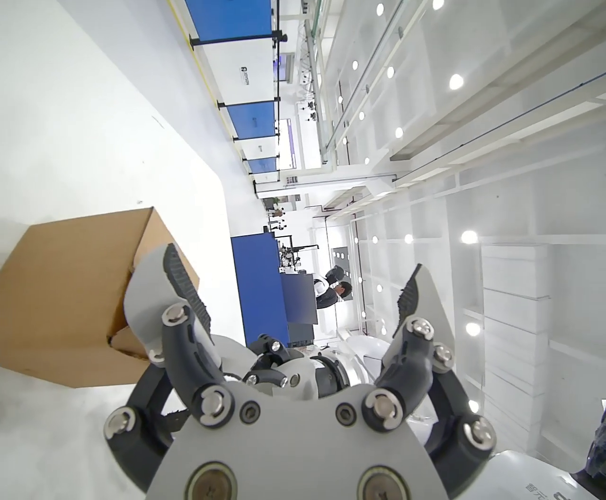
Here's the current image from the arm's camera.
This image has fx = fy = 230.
[request] How far from pixel [200, 60] is pixel [532, 254]?
Options: 625 cm | 1256 cm | 2523 cm
[reply] 625 cm
[request] How far does pixel [513, 66] lie from the point of view of this shot?
Options: 660 cm | 280 cm | 430 cm
[reply] 280 cm
[request] Looking at this photo, what's the depth of pixel [258, 39]?
Options: 993 cm | 518 cm | 1903 cm | 271 cm
[reply] 271 cm
[request] How far from pixel [442, 200] is pixel [258, 39]?
Options: 235 cm | 471 cm
[reply] 471 cm
[request] the depth at pixel [442, 200]?
Options: 504 cm | 1073 cm | 237 cm
[reply] 504 cm
[request] Pixel [532, 254] is how far from the camera?
Options: 580 cm | 873 cm | 385 cm
[reply] 385 cm
